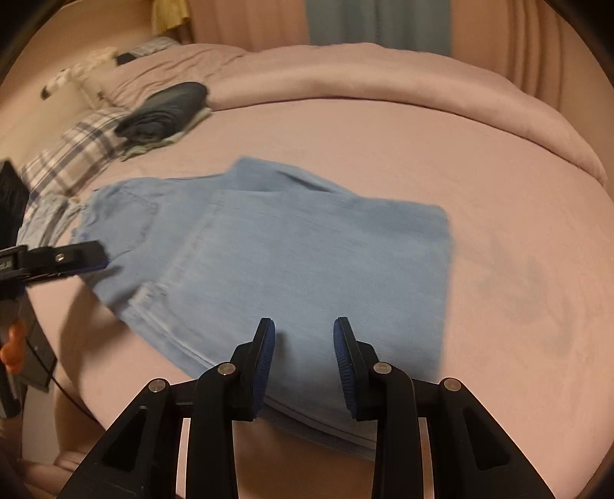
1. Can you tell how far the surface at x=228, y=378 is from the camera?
About 6.6 centimeters.
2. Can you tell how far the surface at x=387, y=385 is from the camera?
About 6.1 centimeters.
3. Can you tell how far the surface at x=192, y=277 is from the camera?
About 16.4 centimeters.
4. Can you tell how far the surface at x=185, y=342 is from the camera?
About 13.3 centimeters.
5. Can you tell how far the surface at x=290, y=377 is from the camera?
About 11.2 centimeters.
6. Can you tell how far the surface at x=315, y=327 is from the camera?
About 12.8 centimeters.
